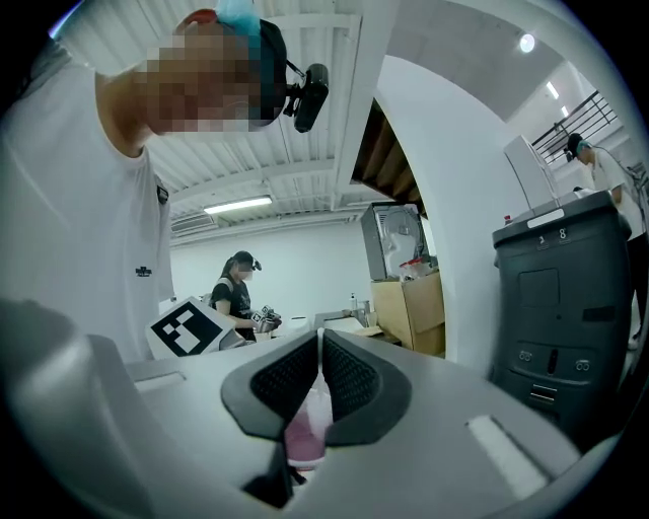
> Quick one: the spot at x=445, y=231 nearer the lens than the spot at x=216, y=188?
yes
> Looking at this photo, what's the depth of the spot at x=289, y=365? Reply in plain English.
About 7 centimetres from the camera.
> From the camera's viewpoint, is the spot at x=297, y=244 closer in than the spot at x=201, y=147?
no
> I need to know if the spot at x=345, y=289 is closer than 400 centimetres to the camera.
yes
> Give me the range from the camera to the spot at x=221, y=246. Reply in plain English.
Maybe 335 centimetres.
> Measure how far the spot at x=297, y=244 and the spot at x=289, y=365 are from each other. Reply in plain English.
Roughly 345 centimetres.
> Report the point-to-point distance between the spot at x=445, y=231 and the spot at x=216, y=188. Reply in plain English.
About 269 centimetres, straight-line.
